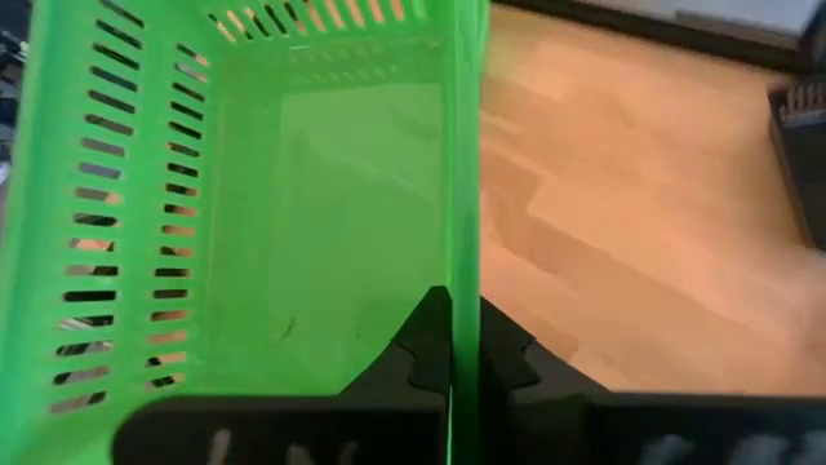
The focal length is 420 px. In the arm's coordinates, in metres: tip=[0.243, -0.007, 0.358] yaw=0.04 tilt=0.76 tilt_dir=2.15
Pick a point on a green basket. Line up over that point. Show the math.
Green basket: at (260, 220)
Going straight down, the gripper lands at: (578, 336)
Gap right in the image ≈ -0.104 m
Gap up in the image ≈ 0.045 m
Image right, in the arm's axes = (cos(yaw), sin(yaw)) = (cos(0.04), sin(0.04)) = (0.999, 0.040)
Image up, in the arm's axes = (-sin(yaw), cos(yaw)) = (-0.040, 0.999)
Move = gap right × image right + gap up × image up = -0.104 × (0.999, 0.040) + 0.045 × (-0.040, 0.999) = (-0.106, 0.041) m
Target = tip + move = (0.243, -0.007) + (-0.106, 0.041) = (0.137, 0.034) m
Distance to move = √((-0.106)² + 0.041²) = 0.114 m
Already lined up (within 0.02 m)? 0.114 ≥ 0.02, so no
